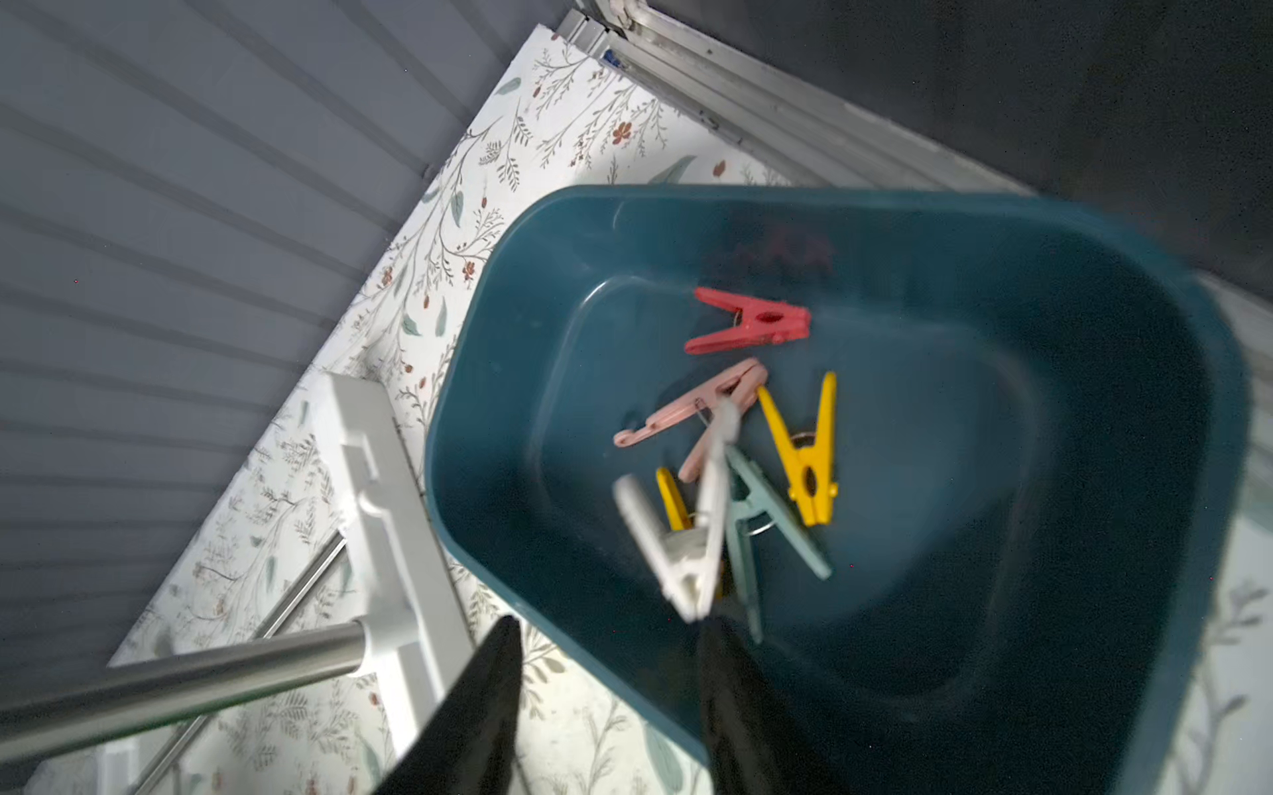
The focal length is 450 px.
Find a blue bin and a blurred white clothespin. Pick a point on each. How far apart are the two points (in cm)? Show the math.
Blue bin: at (481, 343), depth: about 22.8 cm
Blurred white clothespin: at (687, 544), depth: about 16.7 cm
Difference in the image plane: about 12.2 cm
Depth difference = 22.8 - 16.7 = 6.1 cm
Total distance = sqrt(difference in the image plane^2 + depth difference^2) = sqrt(12.2^2 + 6.1^2) = 13.6 cm
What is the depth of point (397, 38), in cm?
31.8
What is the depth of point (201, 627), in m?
0.437
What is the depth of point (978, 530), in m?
0.152
